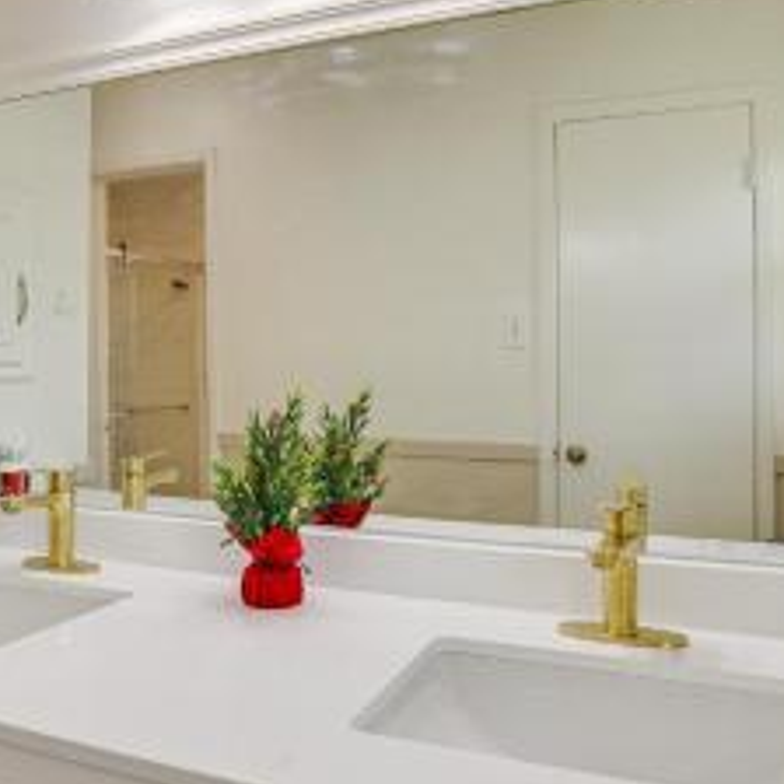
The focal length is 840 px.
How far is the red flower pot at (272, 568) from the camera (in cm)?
119.9
